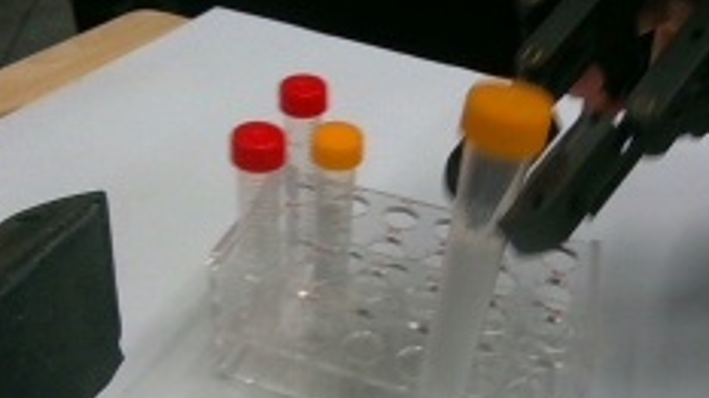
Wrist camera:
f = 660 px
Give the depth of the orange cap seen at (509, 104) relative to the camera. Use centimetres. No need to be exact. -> 15 cm.
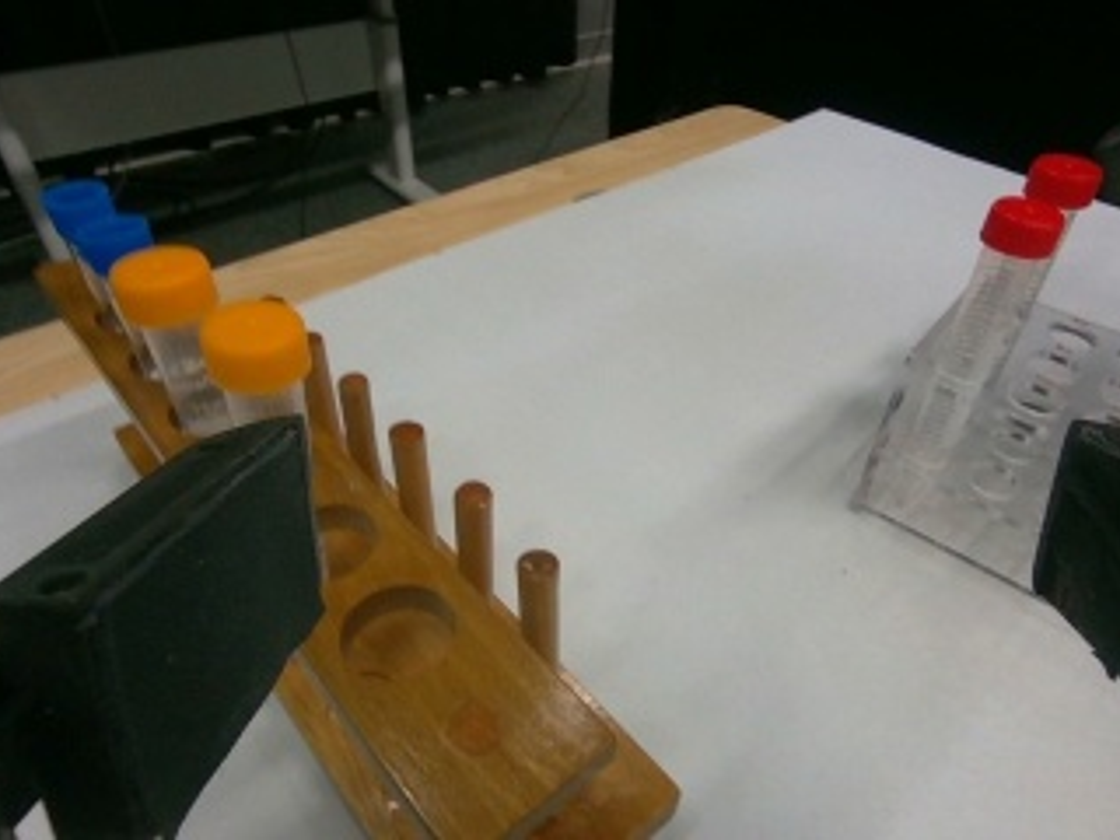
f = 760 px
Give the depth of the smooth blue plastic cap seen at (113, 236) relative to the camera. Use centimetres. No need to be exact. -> 19 cm.
